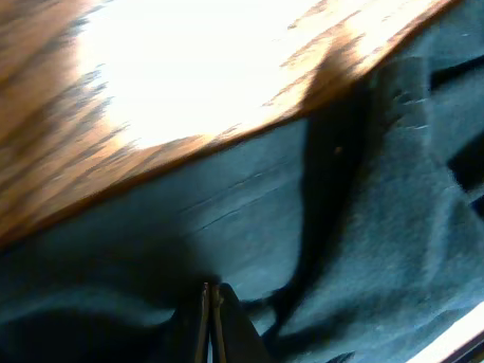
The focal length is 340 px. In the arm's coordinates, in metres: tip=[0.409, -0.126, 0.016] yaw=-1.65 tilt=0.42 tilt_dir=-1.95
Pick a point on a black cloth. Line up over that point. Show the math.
Black cloth: pixel (365, 217)
Spot straight below the gripper: (195, 271)
Offset right in the image ≈ 0.039 m
Offset up in the image ≈ 0.024 m
Image right, in the arm's axes = (cos(yaw), sin(yaw)) = (cos(-1.65), sin(-1.65)) = (-0.079, -0.997)
Image up, in the arm's axes = (-sin(yaw), cos(yaw)) = (0.997, -0.079)
Move = offset right · image right + offset up · image up = 0.039 · (-0.079, -0.997) + 0.024 · (0.997, -0.079) = (0.021, -0.041) m
Goal = tip + move = (0.409, -0.126) + (0.021, -0.041) = (0.430, -0.167) m
Length of the move = √(0.021² + (-0.041)²) = 0.046 m
Lined up before moving (within 0.02 m)? 0.046 ≥ 0.02, so no
